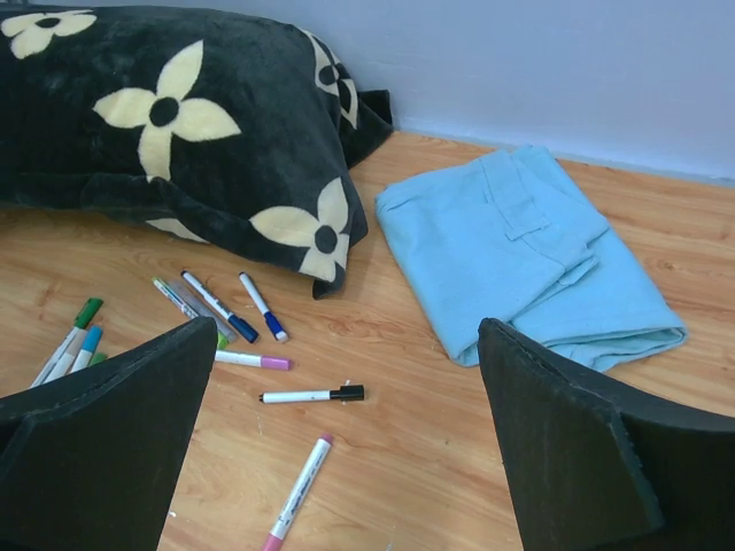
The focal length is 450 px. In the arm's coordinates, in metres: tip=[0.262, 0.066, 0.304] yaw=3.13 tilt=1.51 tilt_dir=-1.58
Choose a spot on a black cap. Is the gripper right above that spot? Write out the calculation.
Black cap: at (351, 393)
Going straight down, the gripper lands at: (378, 501)
Offset right in the picture ~ -0.025 m
Offset up in the picture ~ 0.094 m
Picture right, in the arm's axes = (cos(yaw), sin(yaw)) = (cos(3.13), sin(3.13)) = (-1.000, 0.012)
Picture up, in the arm's axes = (-sin(yaw), cos(yaw)) = (-0.012, -1.000)
Move = offset right * picture right + offset up * picture up = -0.025 * (-1.000, 0.012) + 0.094 * (-0.012, -1.000) = (0.024, -0.094) m
Target = tip + move = (0.262, 0.066) + (0.024, -0.094) = (0.286, -0.028) m
Distance to move = sqrt(0.024**2 + (-0.094)**2) = 0.097 m
Lined up (within 0.02 m)? 0.097 >= 0.02, so no
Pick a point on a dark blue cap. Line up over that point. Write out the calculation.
Dark blue cap: at (244, 333)
Going straight down, the gripper lands at: (378, 501)
Offset right in the picture ~ -0.145 m
Offset up in the picture ~ 0.165 m
Picture right, in the arm's axes = (cos(yaw), sin(yaw)) = (cos(3.13), sin(3.13)) = (-1.000, 0.012)
Picture up, in the arm's axes = (-sin(yaw), cos(yaw)) = (-0.012, -1.000)
Move = offset right * picture right + offset up * picture up = -0.145 * (-1.000, 0.012) + 0.165 * (-0.012, -1.000) = (0.143, -0.167) m
Target = tip + move = (0.262, 0.066) + (0.143, -0.167) = (0.405, -0.101) m
Distance to move = sqrt(0.143**2 + (-0.167)**2) = 0.220 m
Lined up to begin with (within 0.02 m)? 0.220 >= 0.02, so no
